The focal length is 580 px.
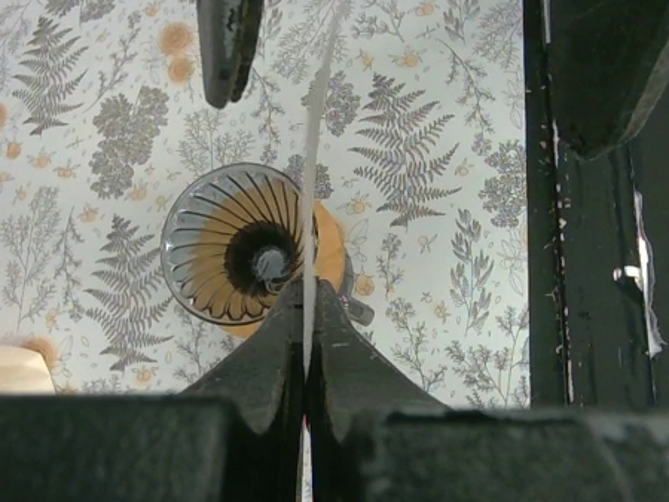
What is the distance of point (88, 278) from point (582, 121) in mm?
571

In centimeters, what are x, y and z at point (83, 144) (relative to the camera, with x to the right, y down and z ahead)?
(-27.3, -11.6, 61.8)

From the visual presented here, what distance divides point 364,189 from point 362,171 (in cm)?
1.8

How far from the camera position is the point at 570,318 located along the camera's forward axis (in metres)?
0.48

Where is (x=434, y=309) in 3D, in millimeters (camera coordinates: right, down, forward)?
(86, 50, 507)

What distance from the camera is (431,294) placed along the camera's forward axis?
0.51 meters

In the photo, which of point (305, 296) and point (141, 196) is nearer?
point (305, 296)

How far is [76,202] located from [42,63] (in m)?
0.19

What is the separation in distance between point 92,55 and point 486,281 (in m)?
0.49

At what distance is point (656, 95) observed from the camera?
0.09 m

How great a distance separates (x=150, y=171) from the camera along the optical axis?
59.4 centimetres

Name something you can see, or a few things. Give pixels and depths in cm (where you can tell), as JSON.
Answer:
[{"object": "dripper", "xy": [235, 242], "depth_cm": 44.1}, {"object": "filter", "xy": [320, 115]}]

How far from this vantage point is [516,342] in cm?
48.8

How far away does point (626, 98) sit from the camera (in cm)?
8.3

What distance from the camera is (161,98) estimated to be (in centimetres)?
61.0

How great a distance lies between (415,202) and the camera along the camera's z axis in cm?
53.0

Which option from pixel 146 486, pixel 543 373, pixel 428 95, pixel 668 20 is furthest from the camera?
pixel 428 95

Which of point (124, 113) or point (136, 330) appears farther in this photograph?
point (124, 113)
